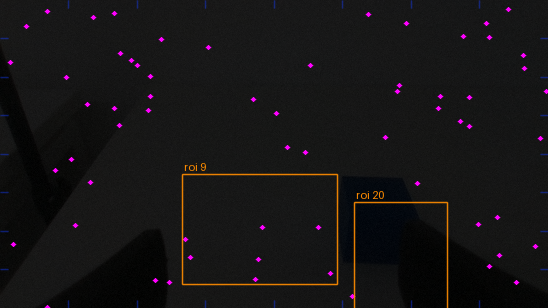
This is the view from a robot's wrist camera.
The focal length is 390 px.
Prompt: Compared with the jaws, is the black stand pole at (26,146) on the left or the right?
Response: Hmm, left.

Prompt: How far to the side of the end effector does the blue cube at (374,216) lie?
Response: Roughly 7 centimetres right.

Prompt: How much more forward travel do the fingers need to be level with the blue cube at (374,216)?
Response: Something like 15 centimetres.

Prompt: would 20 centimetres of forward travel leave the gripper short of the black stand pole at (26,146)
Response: yes

